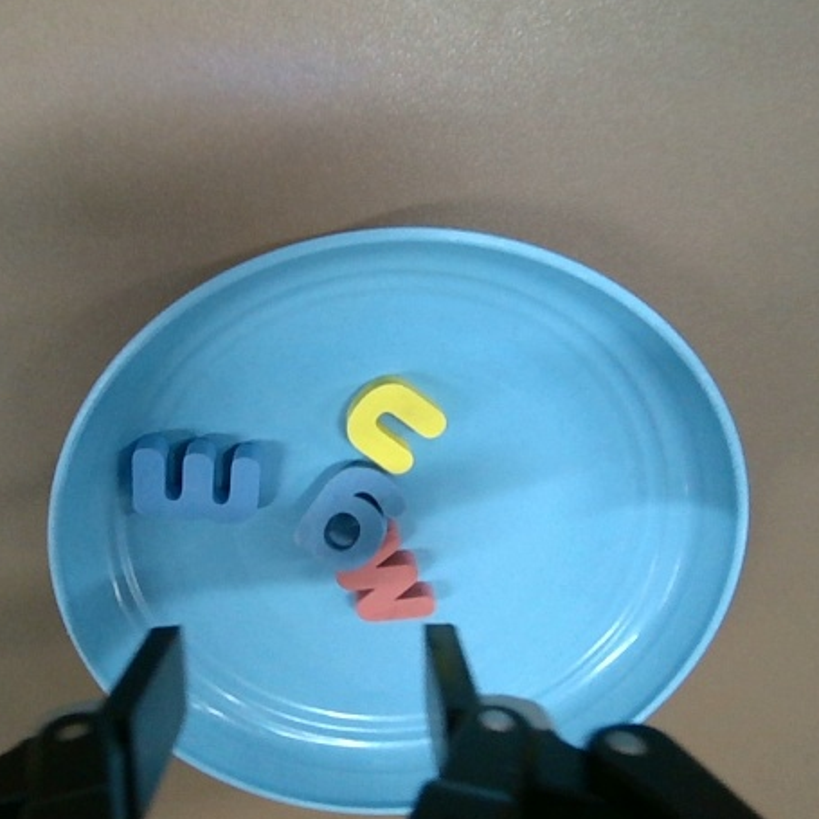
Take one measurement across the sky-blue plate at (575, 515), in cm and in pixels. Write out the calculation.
Physical span ≈ 19.2 cm
Opposite edges: (72, 635), (713, 385)
Span in pixels = √((713 - 72)² + (635 - 385)²) = 688 px
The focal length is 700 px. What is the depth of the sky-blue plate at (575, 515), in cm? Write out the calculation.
Distance from the camera = focal length · physical span / span in pixels = 700 · 19.2 / 688 = 19.5 cm
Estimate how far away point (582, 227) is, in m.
0.186
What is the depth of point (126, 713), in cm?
12.0
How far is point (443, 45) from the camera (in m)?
0.168
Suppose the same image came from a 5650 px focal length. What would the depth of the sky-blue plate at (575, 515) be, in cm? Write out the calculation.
Distance from the camera = focal length · physical span / span in pixels = 5650 · 19.2 / 688 = 157.7 cm
